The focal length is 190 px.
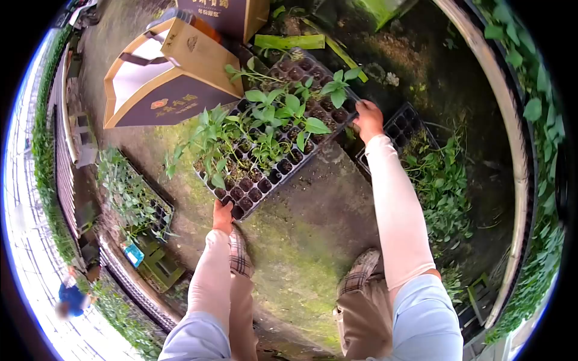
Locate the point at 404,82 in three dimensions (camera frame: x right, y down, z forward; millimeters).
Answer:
(421, -371, 502)

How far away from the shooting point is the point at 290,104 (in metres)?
0.37

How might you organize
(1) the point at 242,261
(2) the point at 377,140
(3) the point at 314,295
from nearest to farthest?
(2) the point at 377,140
(1) the point at 242,261
(3) the point at 314,295

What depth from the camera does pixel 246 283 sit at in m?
0.51

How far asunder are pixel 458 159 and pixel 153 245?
1547 mm

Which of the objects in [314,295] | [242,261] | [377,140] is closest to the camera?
[377,140]

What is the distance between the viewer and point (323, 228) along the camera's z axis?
62.6 cm

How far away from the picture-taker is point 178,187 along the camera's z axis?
679mm

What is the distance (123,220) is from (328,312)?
1.08 m

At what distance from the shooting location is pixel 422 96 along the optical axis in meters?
0.51

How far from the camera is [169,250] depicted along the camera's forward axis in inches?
31.20

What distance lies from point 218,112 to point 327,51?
41.8cm

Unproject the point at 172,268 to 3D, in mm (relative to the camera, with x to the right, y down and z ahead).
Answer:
(-660, 475, 816)

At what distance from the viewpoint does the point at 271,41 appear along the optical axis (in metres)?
0.52

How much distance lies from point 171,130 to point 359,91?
71.2 cm

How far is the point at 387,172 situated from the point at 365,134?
0.12 meters

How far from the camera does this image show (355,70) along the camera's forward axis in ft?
1.04

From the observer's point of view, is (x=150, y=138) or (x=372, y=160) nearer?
(x=372, y=160)

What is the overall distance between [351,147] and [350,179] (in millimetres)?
125

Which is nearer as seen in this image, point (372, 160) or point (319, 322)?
point (372, 160)

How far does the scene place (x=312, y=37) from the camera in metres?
0.47

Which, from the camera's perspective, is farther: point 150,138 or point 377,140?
point 150,138

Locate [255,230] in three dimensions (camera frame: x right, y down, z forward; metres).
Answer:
(-0.125, 0.172, 0.670)
